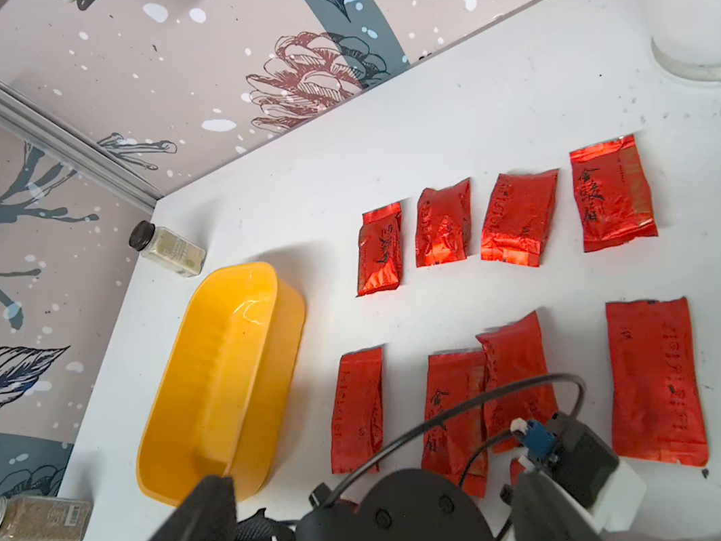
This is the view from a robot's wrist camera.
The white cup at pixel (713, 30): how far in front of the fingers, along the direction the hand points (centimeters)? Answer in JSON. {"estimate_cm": 31.3}
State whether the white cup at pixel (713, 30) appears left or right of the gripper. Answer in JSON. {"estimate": "right"}
